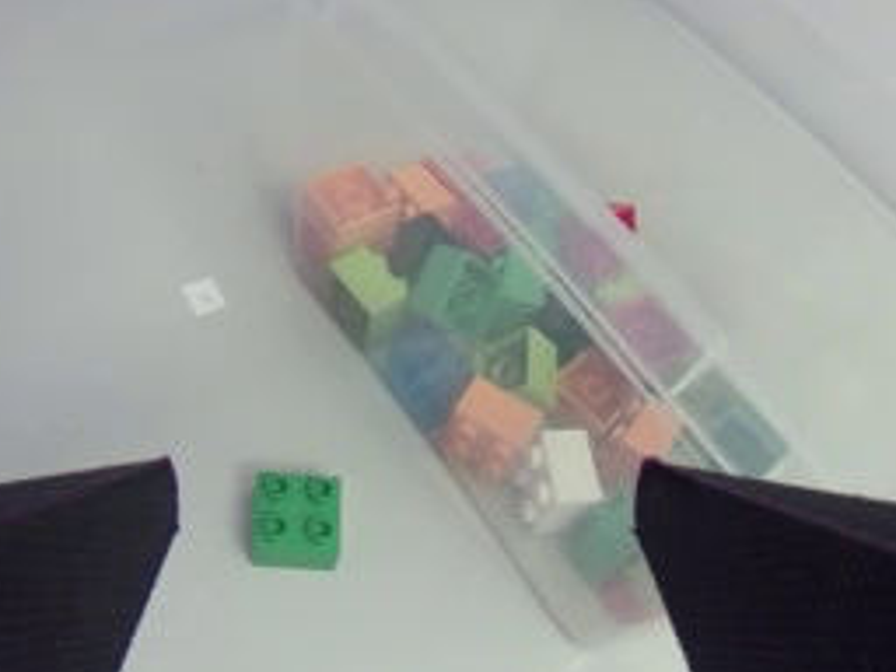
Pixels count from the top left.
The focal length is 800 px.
Would a ruler show the green brick as wider than 2 centimeters?
Answer:
Yes
